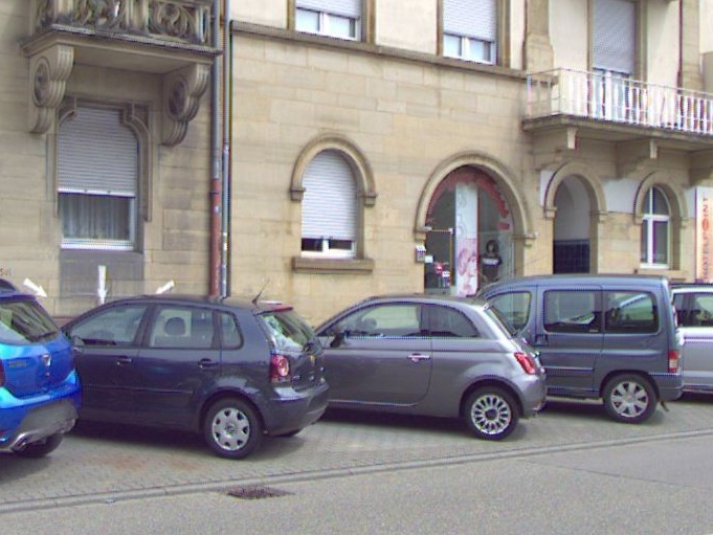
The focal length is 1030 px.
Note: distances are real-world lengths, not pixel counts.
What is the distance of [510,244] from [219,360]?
41.4 ft

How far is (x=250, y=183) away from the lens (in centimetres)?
1717

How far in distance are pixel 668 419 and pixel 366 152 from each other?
7.44 metres

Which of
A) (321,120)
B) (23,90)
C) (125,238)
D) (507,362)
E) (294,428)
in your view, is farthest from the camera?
(321,120)

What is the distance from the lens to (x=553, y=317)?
45.5 feet

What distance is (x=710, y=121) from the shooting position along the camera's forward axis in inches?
977

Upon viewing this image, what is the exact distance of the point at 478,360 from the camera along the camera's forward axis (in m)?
11.8

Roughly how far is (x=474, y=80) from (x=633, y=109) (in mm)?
5032

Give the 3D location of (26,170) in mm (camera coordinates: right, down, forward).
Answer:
(-4783, -1370, 14462)

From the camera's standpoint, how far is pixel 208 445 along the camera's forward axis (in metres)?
9.94

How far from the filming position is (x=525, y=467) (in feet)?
32.2

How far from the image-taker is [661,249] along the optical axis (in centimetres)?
2491

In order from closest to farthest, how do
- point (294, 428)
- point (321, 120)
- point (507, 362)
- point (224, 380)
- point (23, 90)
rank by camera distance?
point (224, 380) → point (294, 428) → point (507, 362) → point (23, 90) → point (321, 120)

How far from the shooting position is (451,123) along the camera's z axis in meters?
20.2

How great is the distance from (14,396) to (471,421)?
5542mm

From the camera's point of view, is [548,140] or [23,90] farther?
[548,140]

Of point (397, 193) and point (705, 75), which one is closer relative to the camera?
point (397, 193)

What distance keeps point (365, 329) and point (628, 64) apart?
46.8ft

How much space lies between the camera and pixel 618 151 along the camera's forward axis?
23.2m

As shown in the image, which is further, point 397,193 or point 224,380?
point 397,193

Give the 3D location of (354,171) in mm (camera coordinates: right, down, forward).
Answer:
(-97, -1642, 18728)

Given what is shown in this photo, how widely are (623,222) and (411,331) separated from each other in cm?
1272

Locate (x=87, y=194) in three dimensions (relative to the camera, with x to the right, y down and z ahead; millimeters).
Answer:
(-4292, -1135, 16045)
